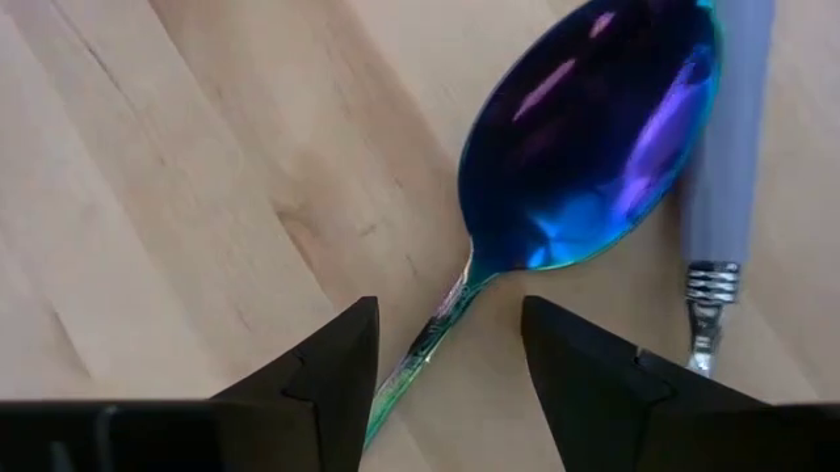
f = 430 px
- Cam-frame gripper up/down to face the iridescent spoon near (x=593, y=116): up
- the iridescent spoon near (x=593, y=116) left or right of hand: right
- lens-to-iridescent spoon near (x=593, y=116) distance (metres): 0.085
